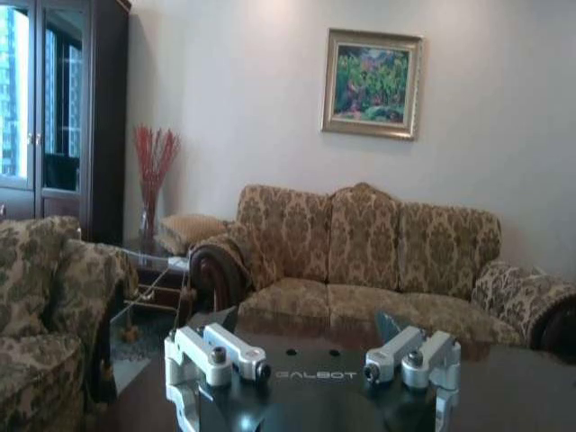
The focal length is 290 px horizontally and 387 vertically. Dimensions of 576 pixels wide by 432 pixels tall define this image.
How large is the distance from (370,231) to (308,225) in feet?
1.570

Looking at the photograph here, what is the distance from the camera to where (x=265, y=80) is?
101.80 inches

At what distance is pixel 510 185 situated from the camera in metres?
2.455

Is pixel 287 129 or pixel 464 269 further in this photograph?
pixel 287 129

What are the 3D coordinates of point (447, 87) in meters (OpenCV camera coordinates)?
(1.309, -0.825, 2.478)

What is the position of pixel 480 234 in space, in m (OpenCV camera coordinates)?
(1.394, 0.096, 2.177)

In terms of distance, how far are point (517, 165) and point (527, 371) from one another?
1.881 metres

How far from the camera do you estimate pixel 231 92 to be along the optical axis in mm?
2608

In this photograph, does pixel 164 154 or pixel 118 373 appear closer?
pixel 118 373

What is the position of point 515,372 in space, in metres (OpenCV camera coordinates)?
(0.794, 0.416, 1.040)

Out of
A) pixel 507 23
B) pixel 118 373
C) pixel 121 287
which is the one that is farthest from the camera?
pixel 507 23

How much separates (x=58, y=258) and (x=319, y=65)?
213.4cm

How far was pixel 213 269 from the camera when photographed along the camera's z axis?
1735mm

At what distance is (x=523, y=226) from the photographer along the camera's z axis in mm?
2451

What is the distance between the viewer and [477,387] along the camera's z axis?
2.994 ft

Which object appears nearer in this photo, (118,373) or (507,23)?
(118,373)

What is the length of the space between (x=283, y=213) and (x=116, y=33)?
6.027 ft

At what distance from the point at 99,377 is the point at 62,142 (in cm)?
180.0

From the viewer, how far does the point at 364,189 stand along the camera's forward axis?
7.944 feet

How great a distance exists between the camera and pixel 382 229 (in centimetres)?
225.7

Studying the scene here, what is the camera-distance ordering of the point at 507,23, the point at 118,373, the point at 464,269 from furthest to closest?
the point at 507,23 → the point at 464,269 → the point at 118,373

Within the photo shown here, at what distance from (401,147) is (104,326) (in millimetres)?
2307

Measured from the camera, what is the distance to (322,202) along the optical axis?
2.323 meters
